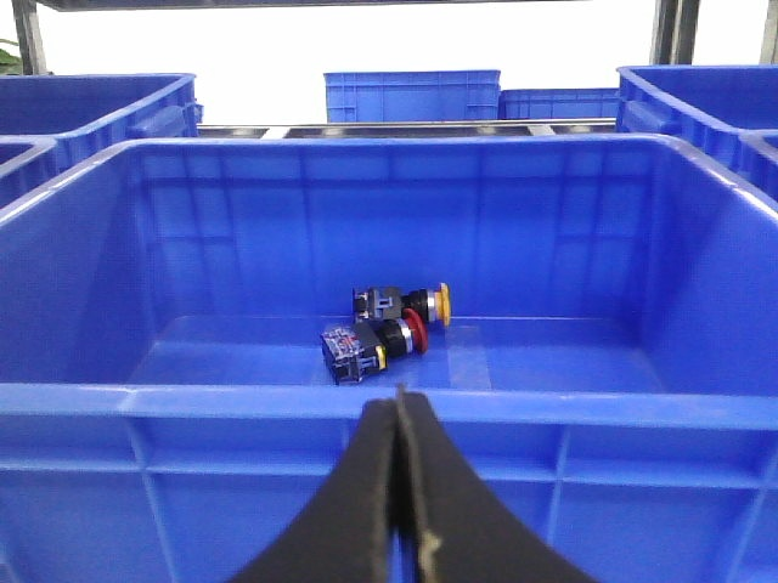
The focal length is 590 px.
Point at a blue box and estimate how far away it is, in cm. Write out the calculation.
Pixel: (433, 96)
Endpoints: (326, 98), (499, 94)
Size in pixels = sqrt((499 - 326)**2 + (98 - 94)**2) = 173 px
True size ~ 37.2 cm
Depth = focal length * true size / size in pixels = 590 * 37.2 / 173 = 126.9 cm
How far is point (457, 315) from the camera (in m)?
0.504
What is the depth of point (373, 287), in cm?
47.5
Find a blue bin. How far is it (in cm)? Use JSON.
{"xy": [601, 375], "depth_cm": 43.1}
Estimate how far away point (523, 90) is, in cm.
148.7
